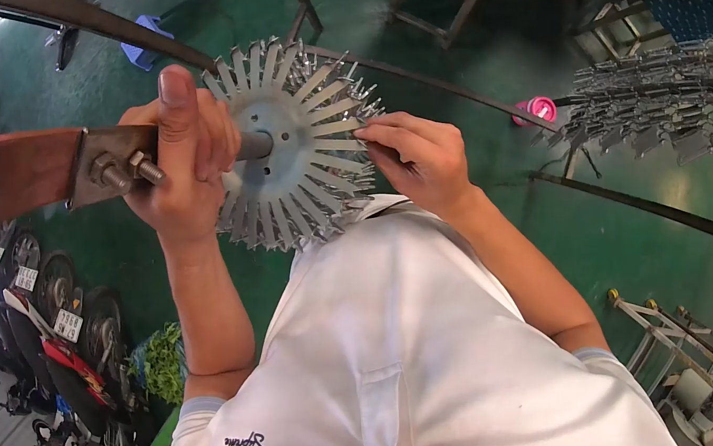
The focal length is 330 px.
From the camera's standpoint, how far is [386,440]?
0.144 metres

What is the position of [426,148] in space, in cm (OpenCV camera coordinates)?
(5.9, -6.3, 26.8)

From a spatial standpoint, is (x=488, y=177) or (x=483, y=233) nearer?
(x=483, y=233)

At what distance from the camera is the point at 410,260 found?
28.9 cm

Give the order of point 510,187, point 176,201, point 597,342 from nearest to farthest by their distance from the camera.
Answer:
point 176,201 < point 597,342 < point 510,187

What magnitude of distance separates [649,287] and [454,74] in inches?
80.82

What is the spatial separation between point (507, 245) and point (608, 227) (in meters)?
1.652

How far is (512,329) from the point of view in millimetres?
191

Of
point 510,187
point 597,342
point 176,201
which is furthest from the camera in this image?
point 510,187

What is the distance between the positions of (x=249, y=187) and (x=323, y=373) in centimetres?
19.6

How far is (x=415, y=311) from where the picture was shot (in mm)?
231

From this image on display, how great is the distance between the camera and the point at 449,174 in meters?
0.273

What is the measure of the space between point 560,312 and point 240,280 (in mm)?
1445

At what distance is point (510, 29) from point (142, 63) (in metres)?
2.014

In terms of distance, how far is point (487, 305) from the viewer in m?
0.217

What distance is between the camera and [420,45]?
136.4 centimetres

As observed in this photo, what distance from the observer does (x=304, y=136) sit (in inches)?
11.77

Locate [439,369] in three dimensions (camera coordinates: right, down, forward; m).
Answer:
(0.048, 0.088, 0.175)

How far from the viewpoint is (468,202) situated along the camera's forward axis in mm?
333

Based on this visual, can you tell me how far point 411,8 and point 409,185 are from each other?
142.0cm

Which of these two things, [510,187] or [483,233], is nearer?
[483,233]

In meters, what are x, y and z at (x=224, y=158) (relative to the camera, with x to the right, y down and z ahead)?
(-0.082, -0.039, 0.186)

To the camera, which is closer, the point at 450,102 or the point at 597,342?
the point at 597,342
